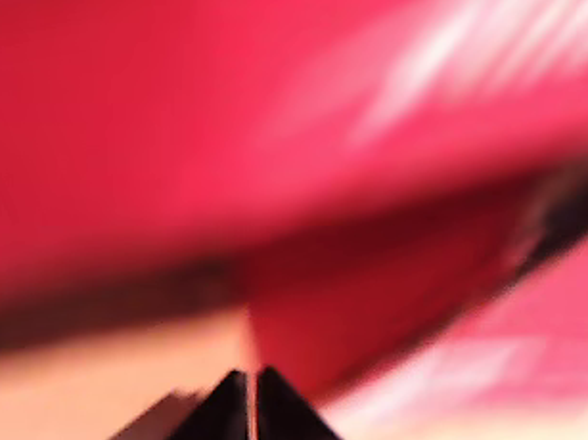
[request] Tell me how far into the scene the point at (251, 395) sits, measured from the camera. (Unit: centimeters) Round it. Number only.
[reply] 13
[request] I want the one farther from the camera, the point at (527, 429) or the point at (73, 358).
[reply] point at (527, 429)
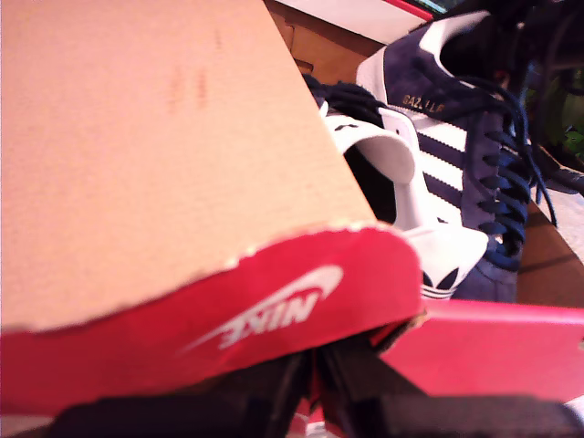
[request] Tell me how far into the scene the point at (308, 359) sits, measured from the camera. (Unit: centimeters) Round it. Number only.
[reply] 11
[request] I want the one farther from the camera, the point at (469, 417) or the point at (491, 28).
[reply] point at (491, 28)
